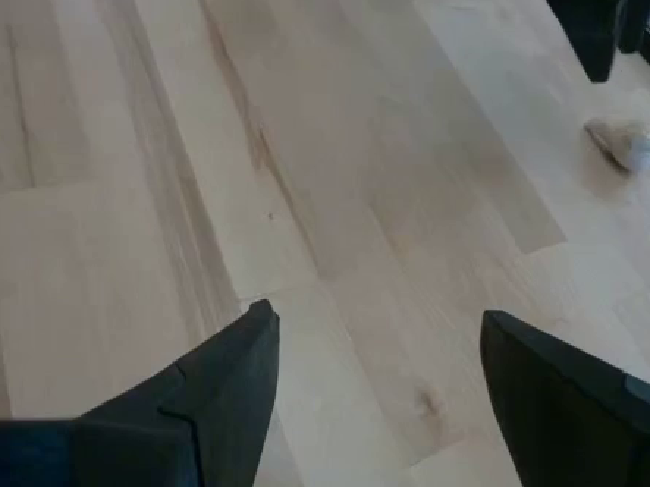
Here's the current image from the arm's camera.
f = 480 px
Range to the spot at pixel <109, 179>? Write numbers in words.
two hundred thirty-seven millimetres
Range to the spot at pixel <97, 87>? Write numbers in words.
two hundred sixty-three millimetres
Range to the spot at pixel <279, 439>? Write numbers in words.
two hundred one millimetres
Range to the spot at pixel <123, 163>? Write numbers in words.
two hundred forty-four millimetres
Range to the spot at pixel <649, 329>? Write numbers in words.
three hundred six millimetres
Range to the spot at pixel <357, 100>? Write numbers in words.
three hundred twenty-seven millimetres
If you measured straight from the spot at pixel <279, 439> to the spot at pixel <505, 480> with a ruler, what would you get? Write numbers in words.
one hundred twelve millimetres
